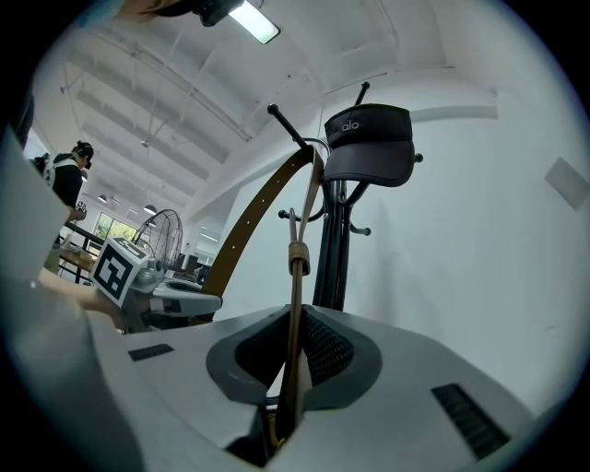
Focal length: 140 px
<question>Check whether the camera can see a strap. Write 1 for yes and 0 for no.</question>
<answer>1</answer>
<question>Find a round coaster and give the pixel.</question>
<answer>not in view</answer>
